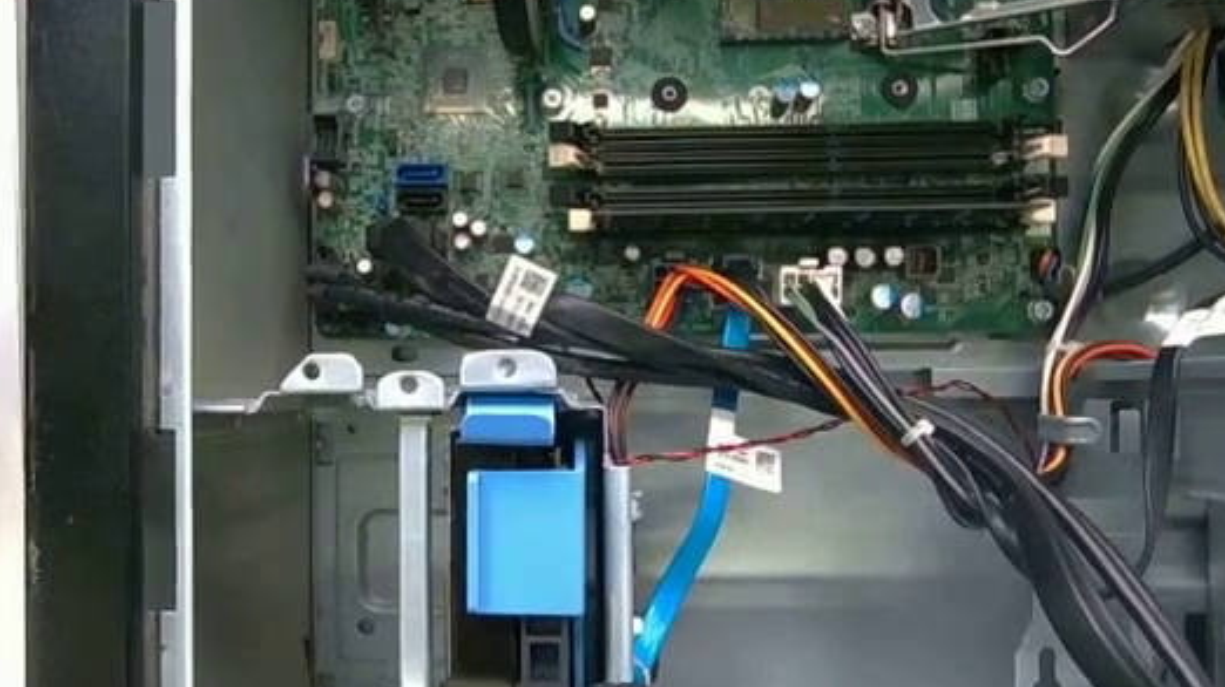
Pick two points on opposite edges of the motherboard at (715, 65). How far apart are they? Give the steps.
Real span ≈ 24.4 cm
Endpoints: (315, 65), (1052, 65)
Apparent span = 1052 - 315 = 737 px
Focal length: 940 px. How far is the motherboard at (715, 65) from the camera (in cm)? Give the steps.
Distance = focal length × real span / apparent span = 940 × 24.4 / 737 = 31.1 cm
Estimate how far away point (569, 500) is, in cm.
17.0
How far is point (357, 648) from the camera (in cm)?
32.8
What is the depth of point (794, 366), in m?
0.263
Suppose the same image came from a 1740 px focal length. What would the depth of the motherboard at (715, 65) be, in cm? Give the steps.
Distance = focal length × real span / apparent span = 1740 × 24.4 / 737 = 57.6 cm
